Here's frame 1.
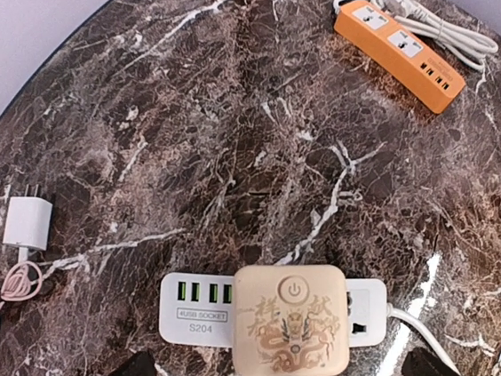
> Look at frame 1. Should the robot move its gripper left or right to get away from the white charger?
Right
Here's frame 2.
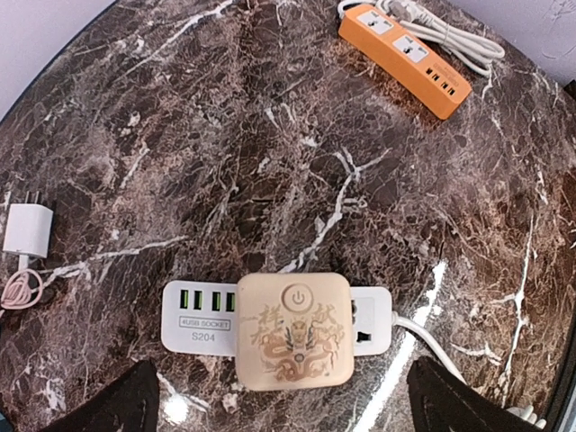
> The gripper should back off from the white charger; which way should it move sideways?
Right
